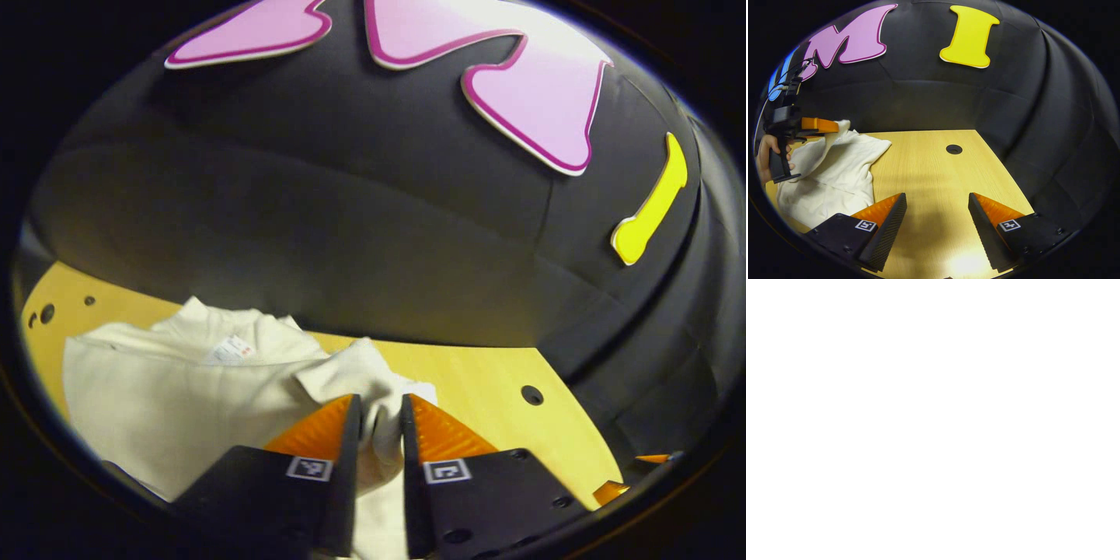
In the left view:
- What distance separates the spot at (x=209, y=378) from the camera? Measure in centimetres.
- 17 centimetres
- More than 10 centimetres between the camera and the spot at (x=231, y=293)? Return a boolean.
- true
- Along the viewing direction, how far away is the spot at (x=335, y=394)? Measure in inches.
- 5 inches
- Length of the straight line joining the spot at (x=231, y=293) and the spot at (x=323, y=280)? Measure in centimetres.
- 12 centimetres
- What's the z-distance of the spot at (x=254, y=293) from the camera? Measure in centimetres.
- 26 centimetres
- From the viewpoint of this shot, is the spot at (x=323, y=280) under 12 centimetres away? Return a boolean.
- false
